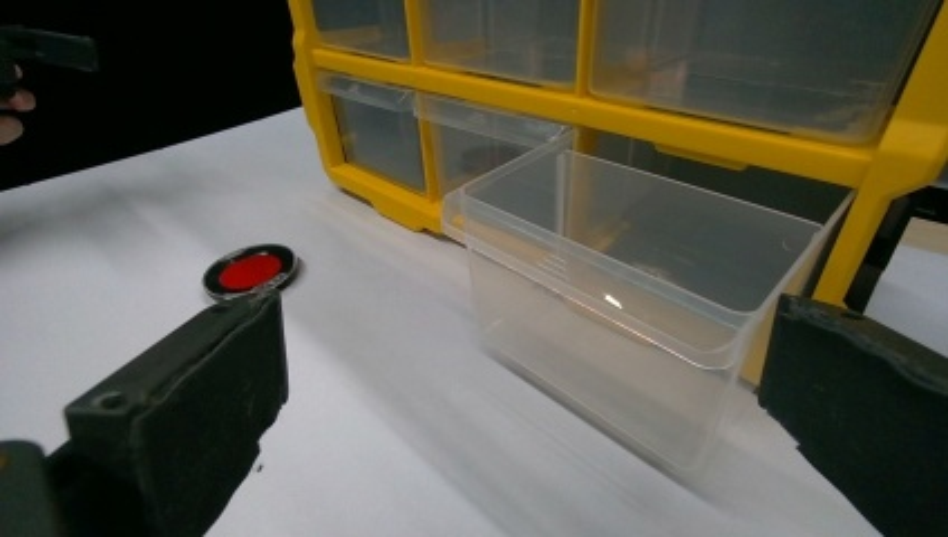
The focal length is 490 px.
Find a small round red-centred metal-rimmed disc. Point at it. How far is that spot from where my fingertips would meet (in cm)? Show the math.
Where the fingertips would meet: at (511, 296), depth ≈ 11.2 cm
Small round red-centred metal-rimmed disc: at (256, 269), depth ≈ 33.4 cm
Ahead = object depth - fingertip depth = 33.4 - 11.2 = 22.2 cm
Right of the fingertips ≈ -15.9 cm
Down from the fingertips ≈ -0.6 cm
Distance = √(ahead² + right² + down²) = √(22.2² + (-15.9)² + (-0.6)²) = 27.3 cm
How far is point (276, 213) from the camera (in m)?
0.418
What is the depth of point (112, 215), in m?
0.434
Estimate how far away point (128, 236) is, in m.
0.403
